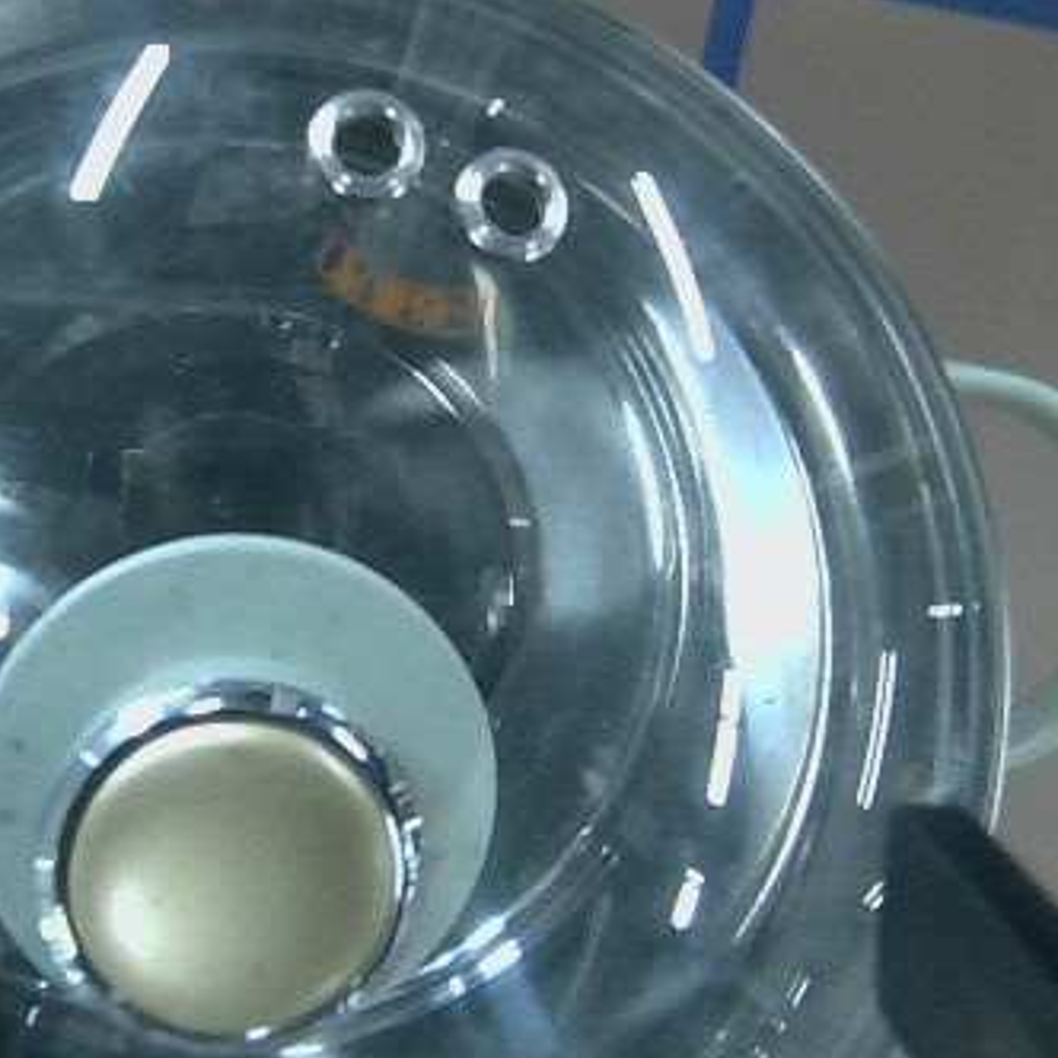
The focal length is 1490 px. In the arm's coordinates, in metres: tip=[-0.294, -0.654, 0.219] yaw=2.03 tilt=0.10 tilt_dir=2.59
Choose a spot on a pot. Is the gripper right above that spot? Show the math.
Pot: at (301, 648)
Going straight down, the gripper lands at: (416, 823)
Gap right in the picture ≈ -0.012 m
Gap up in the picture ≈ 0.016 m
Picture right, in the arm's axes = (cos(yaw), sin(yaw)) = (cos(2.03), sin(2.03)) = (-0.443, 0.896)
Picture up, in the arm's axes = (-sin(yaw), cos(yaw)) = (-0.896, -0.443)
Move = gap right × picture right + gap up × picture up = -0.012 × (-0.443, 0.896) + 0.016 × (-0.896, -0.443) = (-0.009, -0.018) m
New position = tip + move = (-0.294, -0.654) + (-0.009, -0.018) = (-0.303, -0.672) m
Length of the move = √((-0.009)² + (-0.018)²) = 0.02012 m
Lined up (within 0.02 m)? 0.02012 ≥ 0.02, so no
